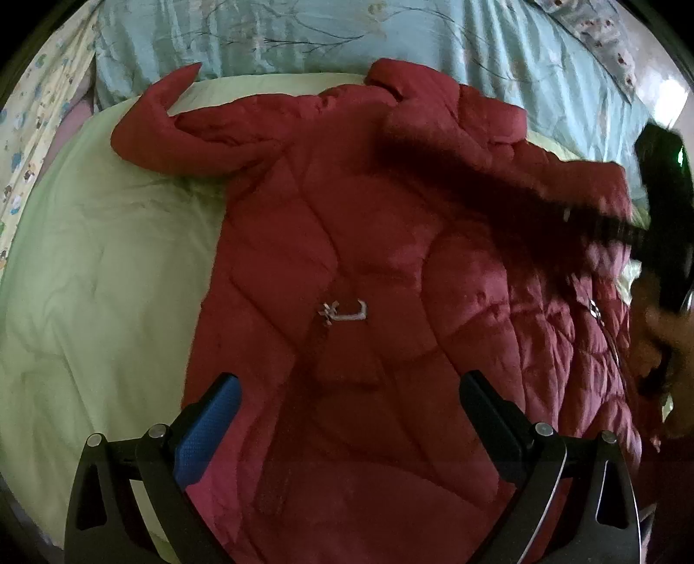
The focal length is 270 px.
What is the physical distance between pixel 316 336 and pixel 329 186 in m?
0.119

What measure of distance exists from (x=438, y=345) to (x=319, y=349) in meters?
0.077

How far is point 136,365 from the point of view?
6.83 inches

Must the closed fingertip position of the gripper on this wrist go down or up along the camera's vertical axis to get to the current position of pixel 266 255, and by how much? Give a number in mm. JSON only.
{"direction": "up", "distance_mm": 55}

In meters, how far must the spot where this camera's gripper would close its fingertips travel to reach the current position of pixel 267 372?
0.054

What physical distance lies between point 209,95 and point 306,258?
1.171 feet

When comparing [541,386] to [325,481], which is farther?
[541,386]

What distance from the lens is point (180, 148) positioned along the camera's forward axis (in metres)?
0.167

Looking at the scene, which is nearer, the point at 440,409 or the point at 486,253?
the point at 440,409

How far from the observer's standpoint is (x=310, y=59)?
314 millimetres

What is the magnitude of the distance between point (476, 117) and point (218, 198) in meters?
0.345

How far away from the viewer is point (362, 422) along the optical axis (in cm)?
14.7

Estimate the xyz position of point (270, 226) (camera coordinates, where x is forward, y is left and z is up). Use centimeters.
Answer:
(19.0, 5.7, 4.3)

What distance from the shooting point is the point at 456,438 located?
14.5 cm

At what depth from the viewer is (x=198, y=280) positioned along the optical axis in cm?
21.3

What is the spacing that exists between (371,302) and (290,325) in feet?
0.175

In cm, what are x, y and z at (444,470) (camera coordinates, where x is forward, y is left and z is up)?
(13.5, -6.1, -11.7)

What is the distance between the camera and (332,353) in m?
0.159

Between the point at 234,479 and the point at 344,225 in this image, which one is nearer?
the point at 234,479

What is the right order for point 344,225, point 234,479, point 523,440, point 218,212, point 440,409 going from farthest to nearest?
point 218,212 → point 344,225 → point 440,409 → point 234,479 → point 523,440

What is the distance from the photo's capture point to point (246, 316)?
15.9 centimetres

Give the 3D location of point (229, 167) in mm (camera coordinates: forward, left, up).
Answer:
(192, 97, 96)

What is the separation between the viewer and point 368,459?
138mm

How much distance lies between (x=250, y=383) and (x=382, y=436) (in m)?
0.085

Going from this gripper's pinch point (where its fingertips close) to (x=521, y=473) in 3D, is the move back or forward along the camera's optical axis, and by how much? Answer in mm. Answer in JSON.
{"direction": "back", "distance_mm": 74}

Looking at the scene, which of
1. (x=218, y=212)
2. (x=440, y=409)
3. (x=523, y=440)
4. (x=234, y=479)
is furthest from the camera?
(x=218, y=212)

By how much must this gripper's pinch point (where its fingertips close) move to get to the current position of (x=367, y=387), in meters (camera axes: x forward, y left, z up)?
(0.024, -0.012, -0.026)
